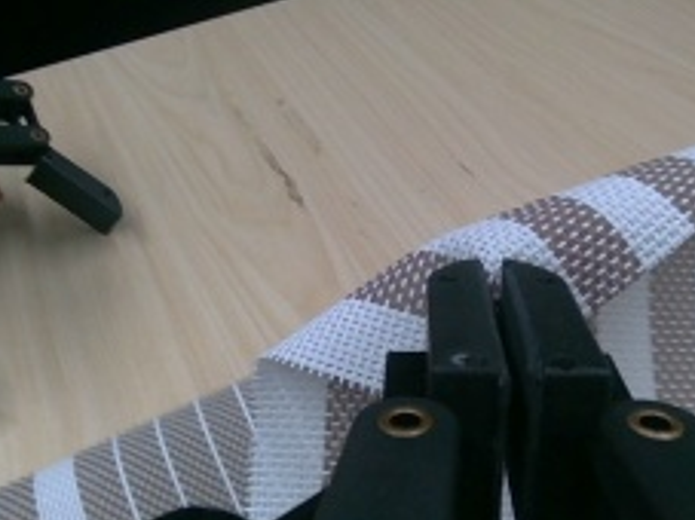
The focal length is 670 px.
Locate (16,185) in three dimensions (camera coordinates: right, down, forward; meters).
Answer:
(-0.167, -0.038, 0.360)

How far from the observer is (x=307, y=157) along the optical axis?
34.8cm

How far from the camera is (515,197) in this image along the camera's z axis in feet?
1.02

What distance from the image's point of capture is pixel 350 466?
2.56 inches

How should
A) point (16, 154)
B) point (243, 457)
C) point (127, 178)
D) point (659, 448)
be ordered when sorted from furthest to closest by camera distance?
point (127, 178) → point (16, 154) → point (243, 457) → point (659, 448)

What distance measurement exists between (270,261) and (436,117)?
127mm

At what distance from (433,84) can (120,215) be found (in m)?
0.18

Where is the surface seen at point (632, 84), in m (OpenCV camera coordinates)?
(0.162, -0.100, 0.363)

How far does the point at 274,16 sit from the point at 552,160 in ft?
0.75

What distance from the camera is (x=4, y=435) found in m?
0.26

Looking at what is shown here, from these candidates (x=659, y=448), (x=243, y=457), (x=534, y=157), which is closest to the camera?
(x=659, y=448)

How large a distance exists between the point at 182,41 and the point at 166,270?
203 millimetres

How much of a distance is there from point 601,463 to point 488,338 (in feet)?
0.07

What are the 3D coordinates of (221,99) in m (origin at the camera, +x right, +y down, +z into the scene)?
(-0.070, -0.092, 0.393)

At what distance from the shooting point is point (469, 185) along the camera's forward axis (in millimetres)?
319

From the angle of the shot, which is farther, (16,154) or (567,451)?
(16,154)

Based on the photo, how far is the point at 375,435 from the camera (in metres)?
0.07

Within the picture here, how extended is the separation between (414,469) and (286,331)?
211 millimetres

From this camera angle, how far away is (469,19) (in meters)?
0.43

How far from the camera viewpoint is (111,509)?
0.642 feet

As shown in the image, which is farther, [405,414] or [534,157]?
[534,157]

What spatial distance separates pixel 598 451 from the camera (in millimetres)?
68

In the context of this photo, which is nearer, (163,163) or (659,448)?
(659,448)
